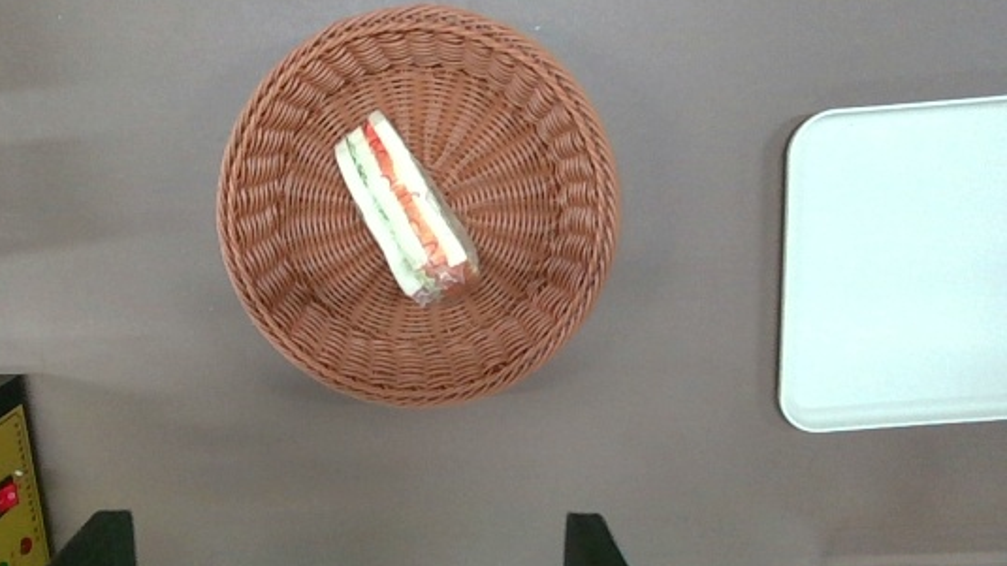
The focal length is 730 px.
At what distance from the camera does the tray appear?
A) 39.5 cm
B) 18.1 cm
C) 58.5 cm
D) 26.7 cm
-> C
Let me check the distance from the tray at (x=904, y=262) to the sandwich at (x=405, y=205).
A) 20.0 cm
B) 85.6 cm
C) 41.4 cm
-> C
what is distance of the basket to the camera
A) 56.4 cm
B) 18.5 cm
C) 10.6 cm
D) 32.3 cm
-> A
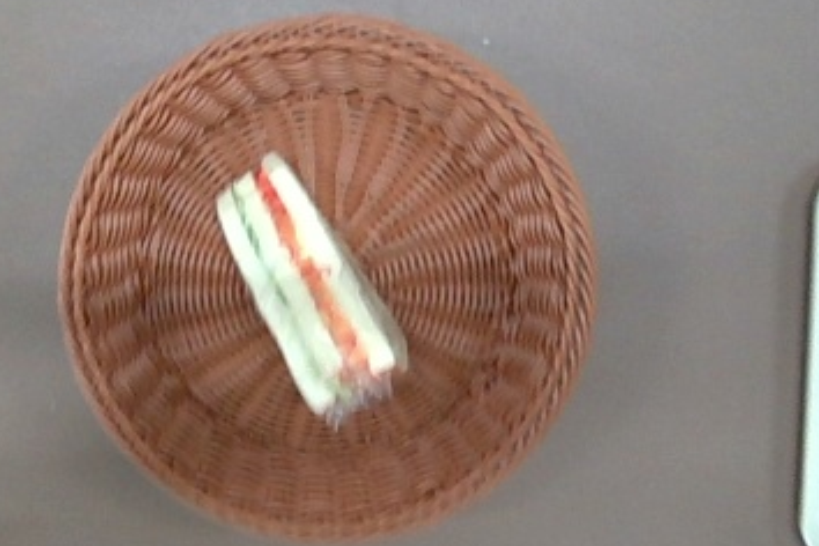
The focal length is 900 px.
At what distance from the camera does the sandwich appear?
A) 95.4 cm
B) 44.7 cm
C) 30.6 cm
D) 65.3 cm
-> B
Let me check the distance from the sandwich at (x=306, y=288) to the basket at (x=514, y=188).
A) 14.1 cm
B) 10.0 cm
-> A
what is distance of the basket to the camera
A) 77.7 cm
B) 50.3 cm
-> B
